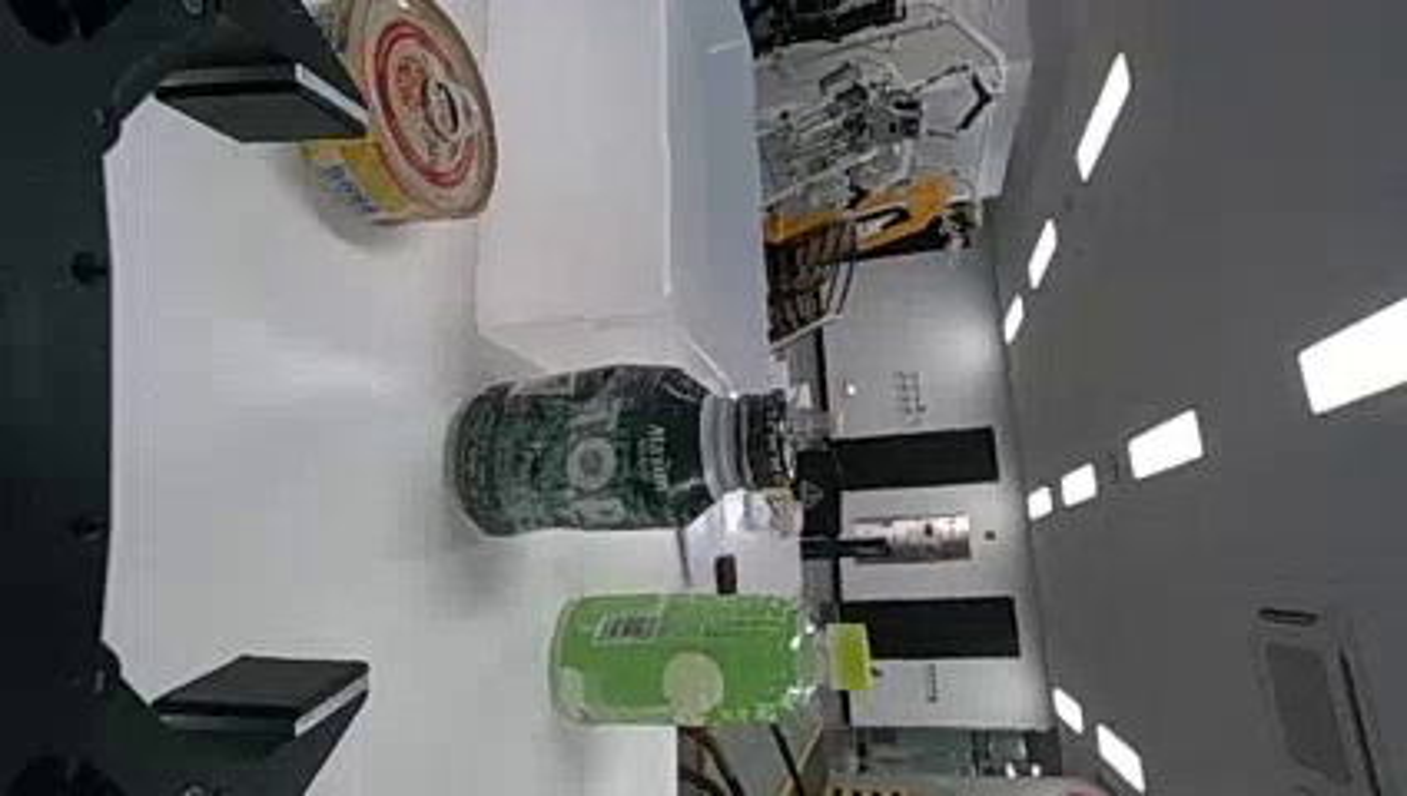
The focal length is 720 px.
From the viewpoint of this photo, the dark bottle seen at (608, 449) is 27 cm away.
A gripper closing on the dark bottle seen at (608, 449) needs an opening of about 6 cm.
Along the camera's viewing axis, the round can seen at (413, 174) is 23 cm out.
